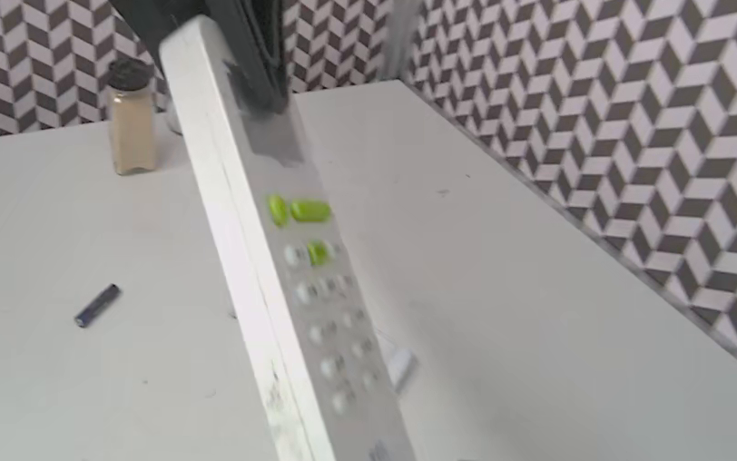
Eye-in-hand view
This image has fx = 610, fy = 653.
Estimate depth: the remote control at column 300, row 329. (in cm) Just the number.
15.4
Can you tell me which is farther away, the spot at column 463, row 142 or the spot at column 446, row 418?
spot at column 463, row 142
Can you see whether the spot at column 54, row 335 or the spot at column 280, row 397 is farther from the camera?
spot at column 54, row 335
